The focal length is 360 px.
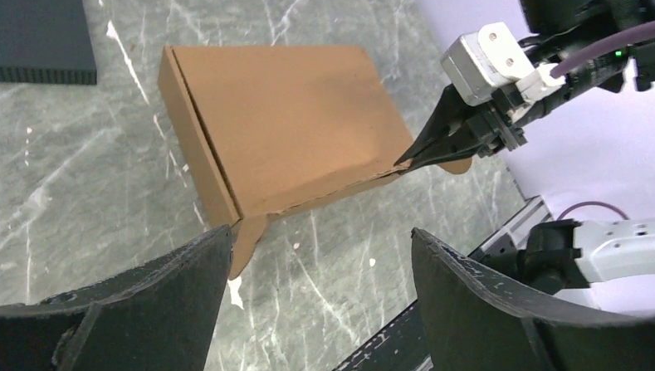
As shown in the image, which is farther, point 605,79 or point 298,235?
point 298,235

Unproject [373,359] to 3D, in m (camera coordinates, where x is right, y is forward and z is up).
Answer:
(0.053, 0.400, -0.198)

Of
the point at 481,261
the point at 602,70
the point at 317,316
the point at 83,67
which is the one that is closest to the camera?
the point at 602,70

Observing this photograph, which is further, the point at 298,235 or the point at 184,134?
the point at 298,235

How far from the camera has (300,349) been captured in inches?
14.21

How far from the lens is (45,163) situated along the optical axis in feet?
0.999

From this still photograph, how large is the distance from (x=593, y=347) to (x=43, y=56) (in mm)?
407

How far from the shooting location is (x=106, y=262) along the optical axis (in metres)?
0.302

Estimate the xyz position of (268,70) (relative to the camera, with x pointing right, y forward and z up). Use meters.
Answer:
(-0.063, 0.388, 0.124)

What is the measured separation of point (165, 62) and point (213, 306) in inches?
11.46

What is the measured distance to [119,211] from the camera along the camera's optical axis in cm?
32.1

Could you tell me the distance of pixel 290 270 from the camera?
0.387 meters

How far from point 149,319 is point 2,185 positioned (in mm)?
295

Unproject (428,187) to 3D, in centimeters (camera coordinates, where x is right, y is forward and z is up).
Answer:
(16.0, 56.1, -0.3)

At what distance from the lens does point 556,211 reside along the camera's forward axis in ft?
2.385

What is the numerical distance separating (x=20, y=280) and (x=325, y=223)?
0.925ft

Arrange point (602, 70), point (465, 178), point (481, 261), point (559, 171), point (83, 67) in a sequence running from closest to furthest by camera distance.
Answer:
point (602, 70) < point (83, 67) < point (481, 261) < point (465, 178) < point (559, 171)

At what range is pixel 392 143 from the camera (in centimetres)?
44.9

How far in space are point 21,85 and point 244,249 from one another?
240 mm

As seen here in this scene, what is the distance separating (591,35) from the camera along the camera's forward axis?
0.269 meters

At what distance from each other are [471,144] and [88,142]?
339 mm

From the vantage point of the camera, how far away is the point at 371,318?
16.47 inches

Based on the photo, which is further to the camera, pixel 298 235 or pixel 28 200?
pixel 298 235
